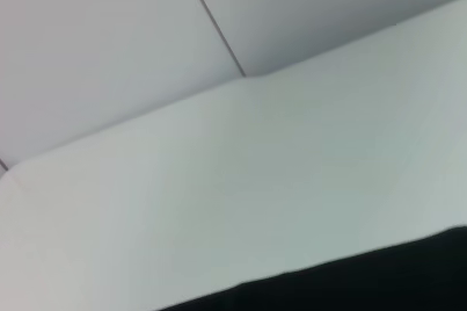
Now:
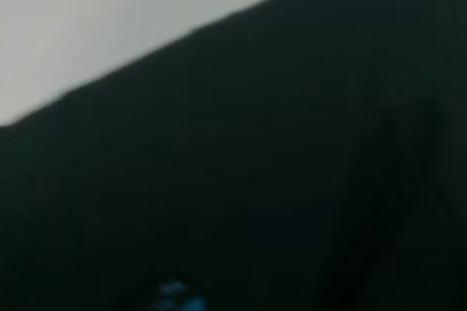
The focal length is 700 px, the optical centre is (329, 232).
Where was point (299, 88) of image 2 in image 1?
out of view
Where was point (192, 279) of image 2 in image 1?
out of view
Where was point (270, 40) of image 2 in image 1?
[329, 305]
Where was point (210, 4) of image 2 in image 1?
[261, 259]
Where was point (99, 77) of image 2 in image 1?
out of view
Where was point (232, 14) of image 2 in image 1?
[286, 273]
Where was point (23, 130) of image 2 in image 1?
out of view
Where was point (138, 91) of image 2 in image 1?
out of view
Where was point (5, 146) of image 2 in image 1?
out of view
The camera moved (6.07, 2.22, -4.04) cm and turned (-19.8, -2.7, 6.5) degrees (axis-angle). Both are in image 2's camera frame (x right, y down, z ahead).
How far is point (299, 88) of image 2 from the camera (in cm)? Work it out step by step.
In image 1: out of view, so can't triangulate
Estimated depth: about 45.9 cm
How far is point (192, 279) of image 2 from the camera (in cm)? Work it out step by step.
In image 1: out of view, so can't triangulate
Estimated depth: about 42.3 cm
